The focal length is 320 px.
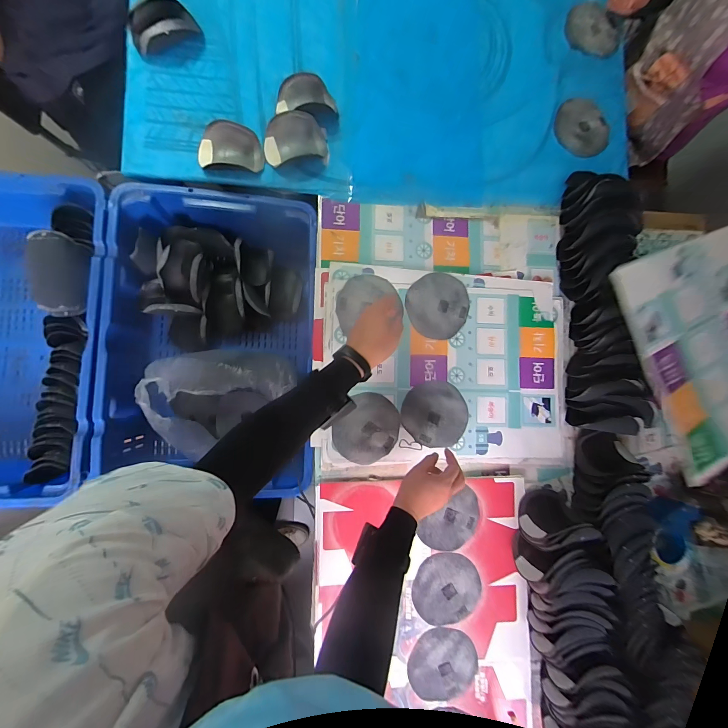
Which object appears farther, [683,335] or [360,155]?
[360,155]

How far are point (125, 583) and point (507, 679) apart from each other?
93.3cm

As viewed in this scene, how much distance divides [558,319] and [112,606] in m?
0.945

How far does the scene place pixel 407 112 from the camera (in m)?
0.771

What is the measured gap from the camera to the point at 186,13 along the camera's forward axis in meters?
0.720

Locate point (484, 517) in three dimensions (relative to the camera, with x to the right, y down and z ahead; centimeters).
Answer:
(27.7, 35.1, 73.4)

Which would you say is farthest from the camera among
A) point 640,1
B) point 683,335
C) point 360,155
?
point 640,1

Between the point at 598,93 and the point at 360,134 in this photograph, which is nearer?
the point at 360,134

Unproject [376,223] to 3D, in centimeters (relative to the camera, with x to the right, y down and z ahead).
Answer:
(2.9, -32.5, 74.4)

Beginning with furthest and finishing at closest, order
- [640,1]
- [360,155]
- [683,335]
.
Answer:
[640,1] → [360,155] → [683,335]

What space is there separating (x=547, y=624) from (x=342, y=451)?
1.918 ft

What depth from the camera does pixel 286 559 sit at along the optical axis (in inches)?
27.75

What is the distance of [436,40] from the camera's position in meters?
0.806

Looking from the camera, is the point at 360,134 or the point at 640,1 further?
the point at 640,1

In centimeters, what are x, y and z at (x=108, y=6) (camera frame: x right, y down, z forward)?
(-62.5, -87.5, 78.5)

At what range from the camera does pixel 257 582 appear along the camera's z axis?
56.0cm

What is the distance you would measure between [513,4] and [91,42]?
3.499 feet

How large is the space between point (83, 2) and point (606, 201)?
4.190ft

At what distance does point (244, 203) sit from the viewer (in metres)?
0.747

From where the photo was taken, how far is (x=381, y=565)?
0.516 m

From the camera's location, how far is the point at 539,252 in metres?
0.811

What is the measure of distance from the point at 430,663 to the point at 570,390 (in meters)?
0.698

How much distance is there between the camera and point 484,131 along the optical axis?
2.576 feet
